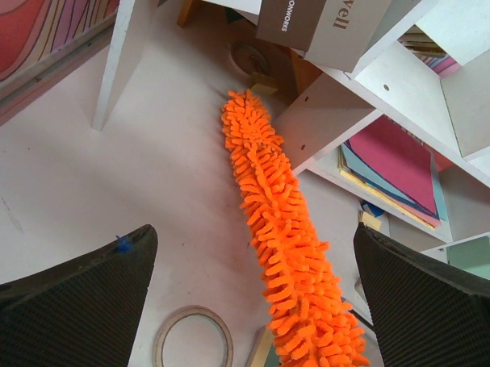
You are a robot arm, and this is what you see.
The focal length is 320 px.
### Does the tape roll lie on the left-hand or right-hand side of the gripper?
Left!

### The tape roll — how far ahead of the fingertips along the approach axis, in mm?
The tape roll: 46mm.

